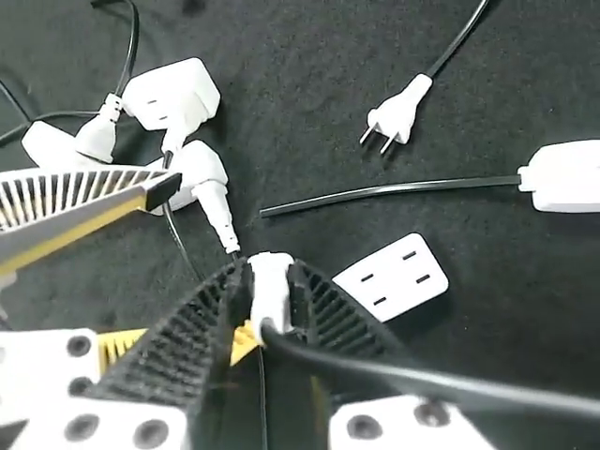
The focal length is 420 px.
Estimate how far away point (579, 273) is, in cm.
19.8
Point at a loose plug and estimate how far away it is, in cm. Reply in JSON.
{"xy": [394, 114], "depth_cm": 21.9}
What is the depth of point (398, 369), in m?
0.084
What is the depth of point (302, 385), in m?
0.210
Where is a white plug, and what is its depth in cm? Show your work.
Position in the image: (269, 300)
Edge pixels: (252, 299), (288, 298)
Apparent span = √((288 - 252)² + (299 - 298)²) = 36 px
Actual span ≈ 1.1 cm
Distance from the camera = focal length × actual span / apparent span = 420 × 1.1 / 36 = 12.8 cm
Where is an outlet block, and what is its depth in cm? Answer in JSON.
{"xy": [394, 272], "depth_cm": 19.1}
